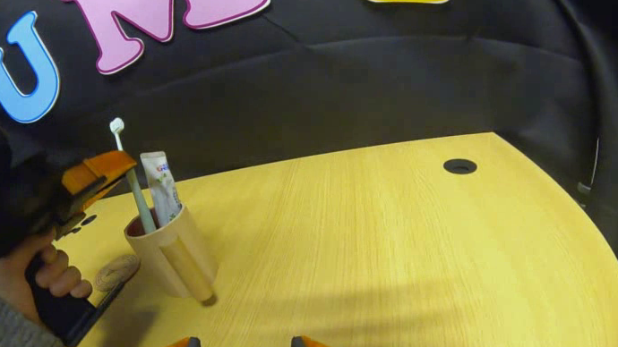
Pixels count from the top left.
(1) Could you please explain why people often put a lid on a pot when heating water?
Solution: A lid keeps heat and steam in, so the water boils sooner.
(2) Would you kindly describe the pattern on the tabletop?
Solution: The tabletop has a fine, streaky wood grain pattern.
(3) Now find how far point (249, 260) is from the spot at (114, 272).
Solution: 0.232 meters
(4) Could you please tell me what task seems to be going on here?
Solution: Moving a toothbrush into or out of a cup.
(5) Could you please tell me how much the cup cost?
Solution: Sorry, I can't tell its price from a photo.
